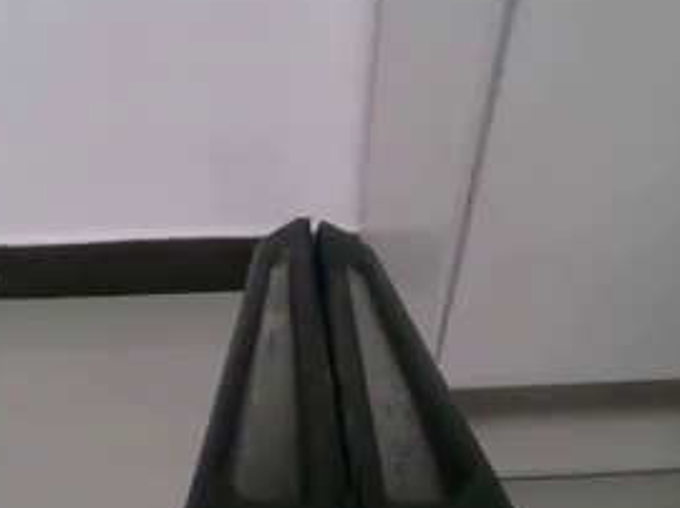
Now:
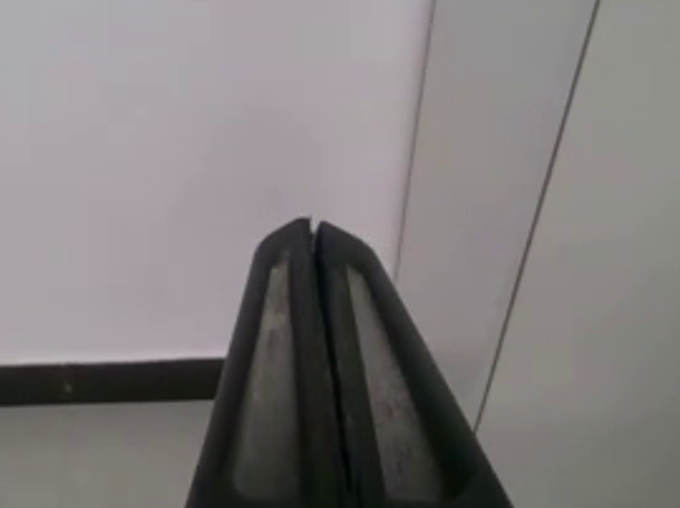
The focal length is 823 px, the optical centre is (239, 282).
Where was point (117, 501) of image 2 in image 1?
[48, 402]
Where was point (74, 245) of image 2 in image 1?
out of view
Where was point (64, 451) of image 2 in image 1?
out of view
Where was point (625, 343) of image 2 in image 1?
[648, 120]
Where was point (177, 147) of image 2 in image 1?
out of view
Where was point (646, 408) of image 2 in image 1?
[672, 225]
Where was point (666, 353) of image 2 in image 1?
out of view
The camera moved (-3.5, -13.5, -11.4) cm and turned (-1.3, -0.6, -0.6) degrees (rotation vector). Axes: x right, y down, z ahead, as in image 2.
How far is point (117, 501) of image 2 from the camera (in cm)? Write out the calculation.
Match in image 1: (48, 402)
Lens distortion: small
With the camera's turn undone = (48, 402) rotated by (1.3, 0.6, 0.6) degrees = (56, 381)
Disparity in y = 381 - 501 = -120 px
Pixels from centre = 381 - 282 = 99 px
Depth = (focal length * move down - pixels from centre * move ahead) / disparity = (823 * (-13.5) - 99 * (-11.4)) / (-120) = (-11110.5 - (-1128.6)) / (-120) = -9981.9 / (-120) = 83.2 cm
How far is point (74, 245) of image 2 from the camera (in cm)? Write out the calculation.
Match in image 1: out of view, so can't triangulate
Estimated depth: about 75.7 cm
